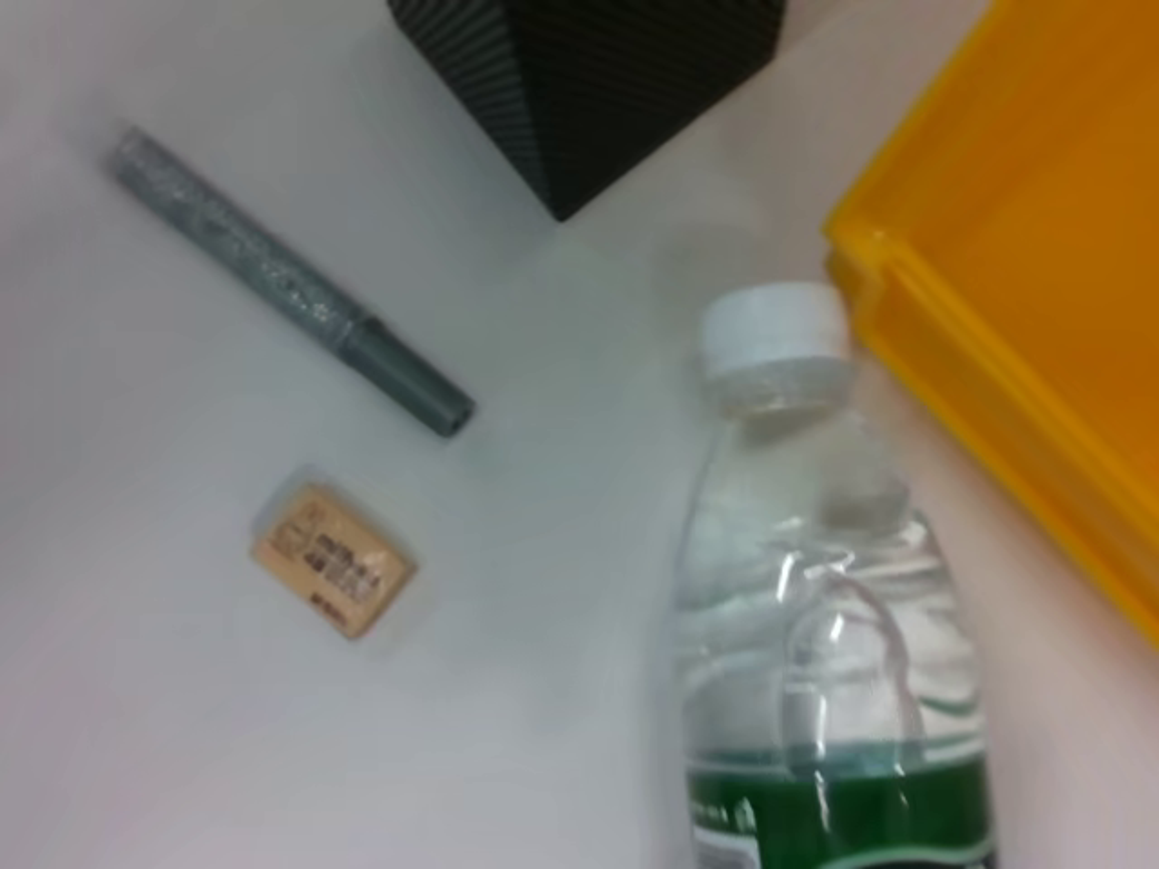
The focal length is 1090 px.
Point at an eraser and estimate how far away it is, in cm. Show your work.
Position in the image: (332, 556)
Edge pixels: (297, 594), (364, 514)
Size in pixels = √((364 − 297)² + (594 − 514)²) = 104 px
True size ≈ 2.4 cm
Depth = focal length × true size / size in pixels = 1090 × 2.4 / 104 = 25.2 cm
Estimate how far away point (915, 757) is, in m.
0.20
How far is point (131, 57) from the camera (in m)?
0.29
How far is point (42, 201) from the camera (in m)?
0.28
